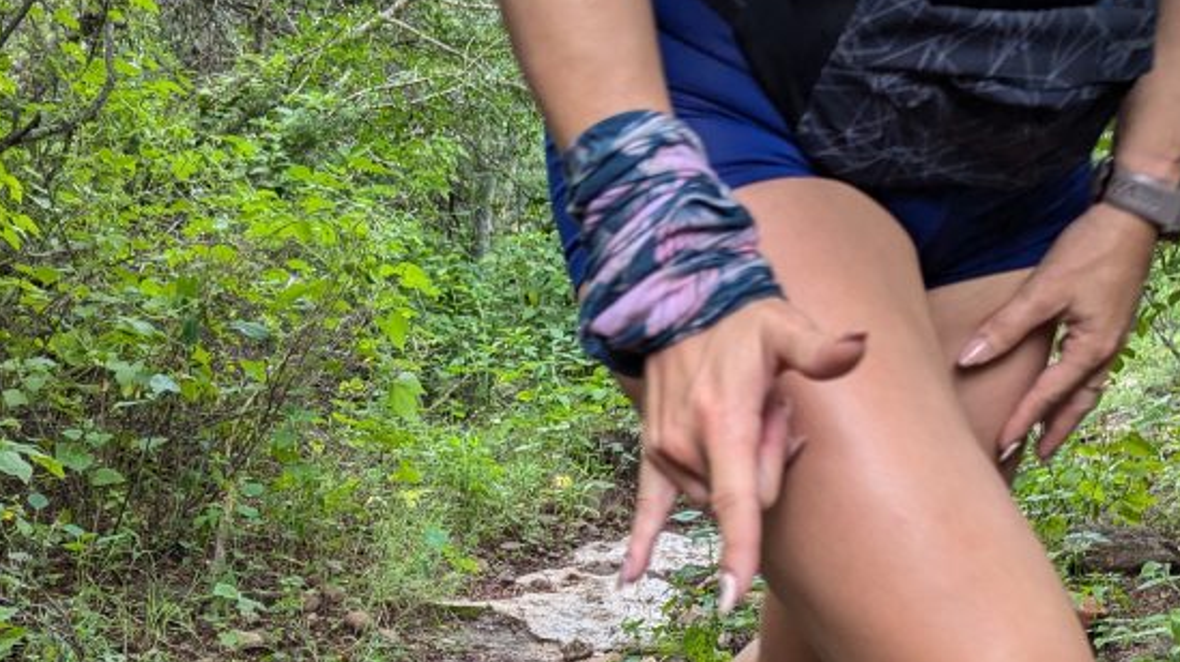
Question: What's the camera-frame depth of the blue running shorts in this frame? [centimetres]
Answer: Along the camera's viewing axis, the blue running shorts is 90.7 centimetres out.

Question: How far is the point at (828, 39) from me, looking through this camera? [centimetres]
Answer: From the look of it, the point at (828, 39) is 88.8 centimetres from the camera.

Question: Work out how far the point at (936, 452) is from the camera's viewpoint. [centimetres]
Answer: The distance between the lens and the point at (936, 452) is 81.2 centimetres.

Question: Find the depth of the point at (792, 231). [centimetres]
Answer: The depth of the point at (792, 231) is 86.8 centimetres.

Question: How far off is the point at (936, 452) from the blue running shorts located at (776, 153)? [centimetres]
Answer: Measured point to point, the blue running shorts located at (776, 153) and the point at (936, 452) are 19.5 centimetres apart.

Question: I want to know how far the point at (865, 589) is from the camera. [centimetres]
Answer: In this image, the depth of the point at (865, 589) is roughly 79.8 centimetres.

